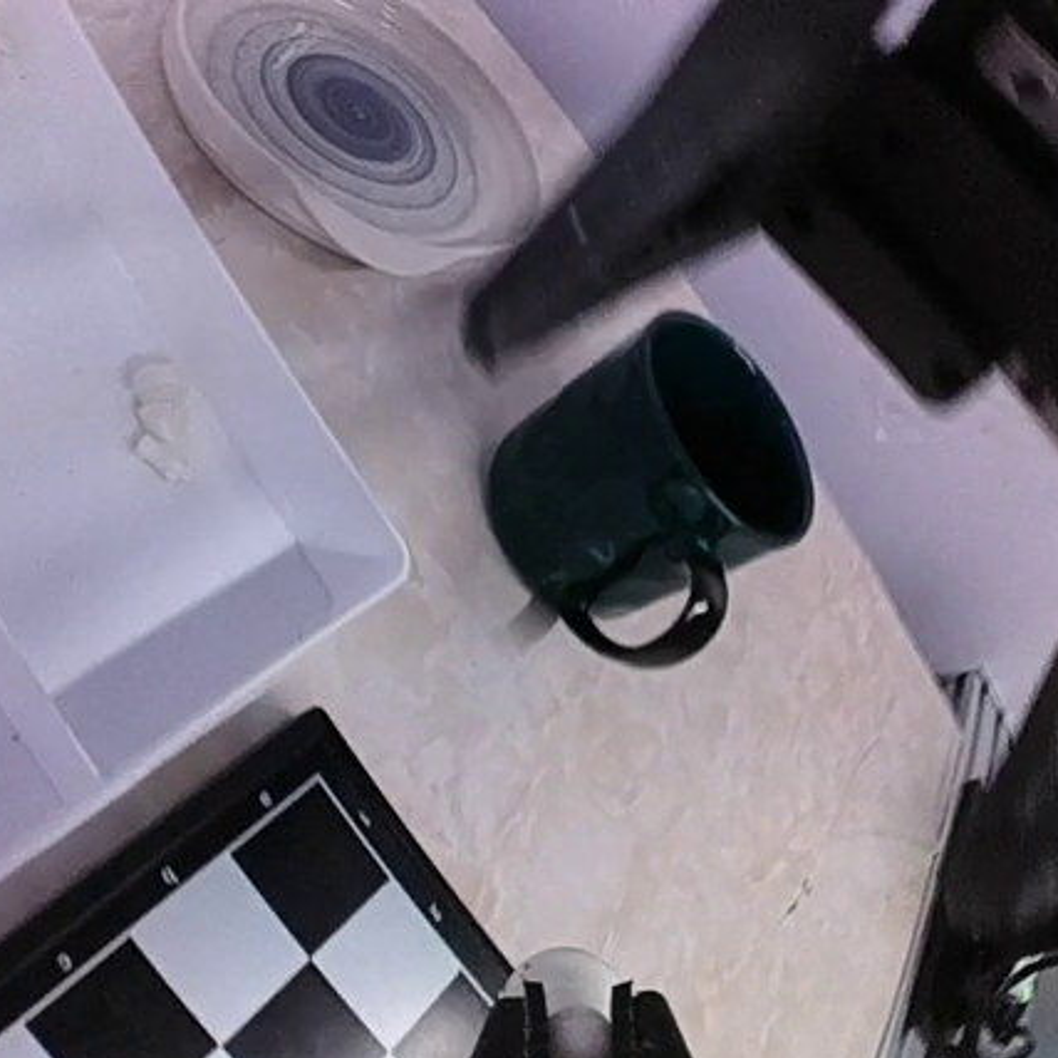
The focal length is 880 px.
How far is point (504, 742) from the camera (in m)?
0.278
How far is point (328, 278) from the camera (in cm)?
29.6
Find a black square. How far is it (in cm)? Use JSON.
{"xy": [125, 1039], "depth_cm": 15.2}
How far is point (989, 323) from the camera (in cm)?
12.7
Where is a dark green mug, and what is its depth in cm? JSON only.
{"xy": [657, 472], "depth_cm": 26.0}
